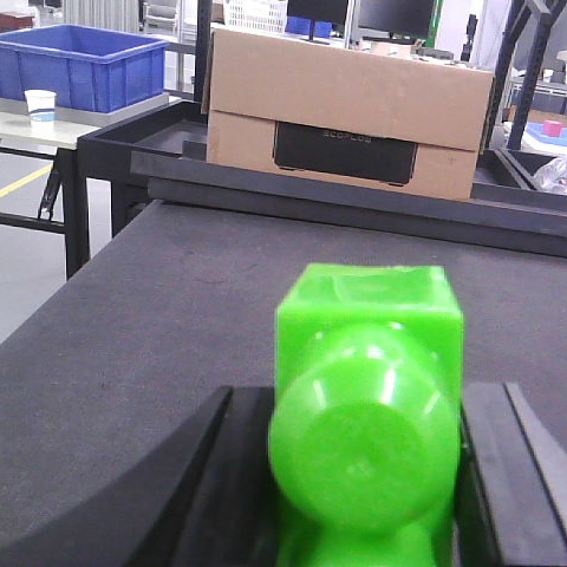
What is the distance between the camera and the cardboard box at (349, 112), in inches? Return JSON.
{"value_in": 37.3}
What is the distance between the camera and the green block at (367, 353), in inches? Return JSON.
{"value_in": 3.3}
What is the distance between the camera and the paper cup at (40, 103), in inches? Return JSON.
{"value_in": 54.7}
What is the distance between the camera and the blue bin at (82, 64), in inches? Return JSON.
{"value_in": 56.0}
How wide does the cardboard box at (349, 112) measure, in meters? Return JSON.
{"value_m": 0.210}
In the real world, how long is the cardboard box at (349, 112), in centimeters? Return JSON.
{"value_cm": 44.6}
